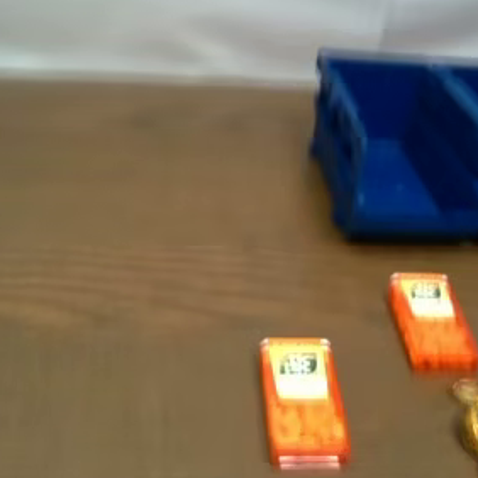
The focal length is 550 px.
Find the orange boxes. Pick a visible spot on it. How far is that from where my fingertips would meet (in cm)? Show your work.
Where the fingertips would meet: pixel (231, 430), depth ~ 9.6 cm
Orange boxes: pixel (305, 404), depth ~ 27.3 cm
Forward = object depth - fingertip depth = 27.3 - 9.6 = 17.7 cm
Right of the fingertips ~ 3.7 cm
Down from the fingertips ~ 5.2 cm
Total distance = sqrt(forward**2 + right**2 + down**2) = sqrt(17.7**2 + 3.7**2 + 5.2**2) = 18.8 cm
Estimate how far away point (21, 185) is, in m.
0.42
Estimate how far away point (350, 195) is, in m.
0.37
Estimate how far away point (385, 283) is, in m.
0.36
